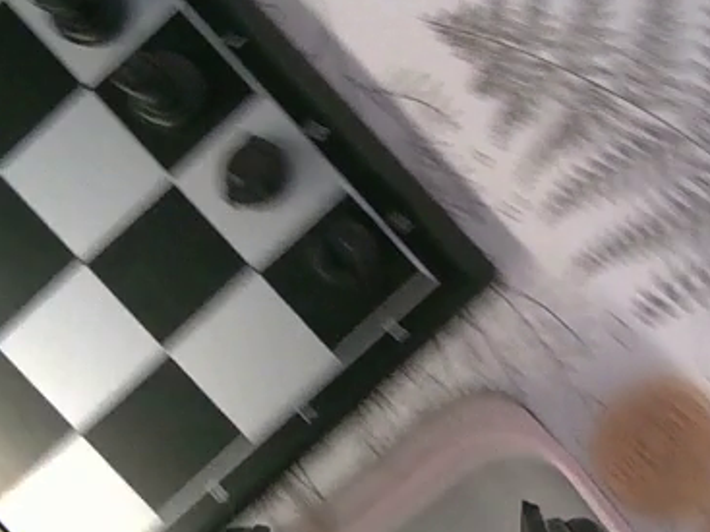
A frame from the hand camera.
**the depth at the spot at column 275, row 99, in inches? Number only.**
8.5

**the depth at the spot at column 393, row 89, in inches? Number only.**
9.1

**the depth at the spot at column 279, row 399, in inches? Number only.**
8.6

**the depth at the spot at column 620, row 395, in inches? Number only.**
9.1

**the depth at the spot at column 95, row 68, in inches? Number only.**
8.5

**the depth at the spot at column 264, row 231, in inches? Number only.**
8.5

